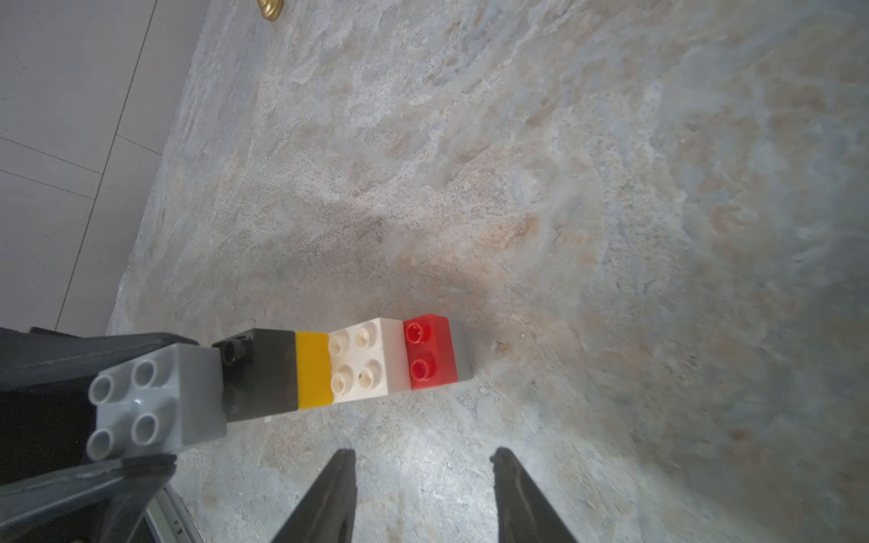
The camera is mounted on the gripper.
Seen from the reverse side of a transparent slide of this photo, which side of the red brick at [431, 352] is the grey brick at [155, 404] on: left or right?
right
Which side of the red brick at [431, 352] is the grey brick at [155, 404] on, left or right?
left
